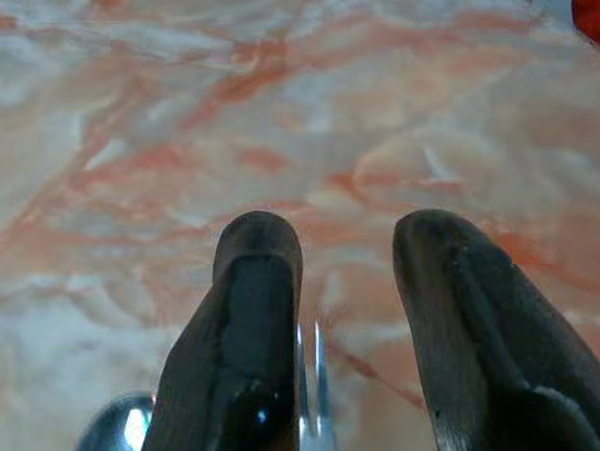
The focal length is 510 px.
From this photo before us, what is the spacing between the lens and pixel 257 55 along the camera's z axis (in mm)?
368

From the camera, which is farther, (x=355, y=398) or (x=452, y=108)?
(x=452, y=108)

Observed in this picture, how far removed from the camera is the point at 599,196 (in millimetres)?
265

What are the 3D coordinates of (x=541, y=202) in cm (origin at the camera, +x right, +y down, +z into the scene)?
(11.9, -1.1, 25.8)

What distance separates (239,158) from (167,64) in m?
0.13

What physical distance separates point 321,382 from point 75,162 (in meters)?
0.18

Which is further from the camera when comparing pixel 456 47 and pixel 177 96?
pixel 456 47

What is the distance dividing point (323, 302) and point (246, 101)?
0.16m

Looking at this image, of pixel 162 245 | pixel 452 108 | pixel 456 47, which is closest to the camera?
pixel 162 245

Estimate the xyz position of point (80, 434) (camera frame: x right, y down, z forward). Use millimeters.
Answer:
(-71, 67, 158)

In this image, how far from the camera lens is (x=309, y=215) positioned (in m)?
0.24

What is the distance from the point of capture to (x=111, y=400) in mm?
167

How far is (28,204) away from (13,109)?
0.10 m

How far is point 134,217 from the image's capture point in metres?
0.23

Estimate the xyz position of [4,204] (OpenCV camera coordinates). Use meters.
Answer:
(-0.145, -0.011, 0.240)

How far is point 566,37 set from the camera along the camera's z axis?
0.42m

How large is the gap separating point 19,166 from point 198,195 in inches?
4.01

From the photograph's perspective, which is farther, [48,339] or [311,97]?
[311,97]

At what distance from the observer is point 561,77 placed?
36.6cm

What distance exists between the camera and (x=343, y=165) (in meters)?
0.27

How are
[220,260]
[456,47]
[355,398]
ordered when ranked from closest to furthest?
[220,260] → [355,398] → [456,47]

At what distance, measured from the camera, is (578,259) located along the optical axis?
0.23 metres

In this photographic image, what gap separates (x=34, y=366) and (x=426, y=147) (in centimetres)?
22.1
